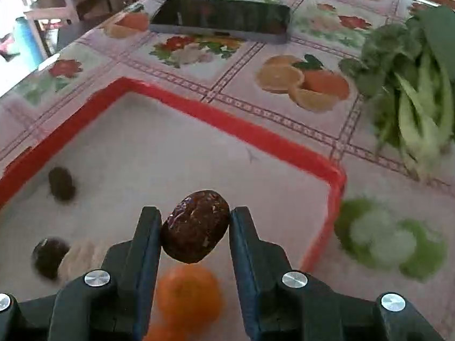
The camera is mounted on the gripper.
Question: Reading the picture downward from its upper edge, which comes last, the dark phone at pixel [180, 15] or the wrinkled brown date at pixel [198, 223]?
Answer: the wrinkled brown date

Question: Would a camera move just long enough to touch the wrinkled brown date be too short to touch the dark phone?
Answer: yes

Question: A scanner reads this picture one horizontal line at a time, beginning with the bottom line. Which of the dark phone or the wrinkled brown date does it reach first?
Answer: the wrinkled brown date

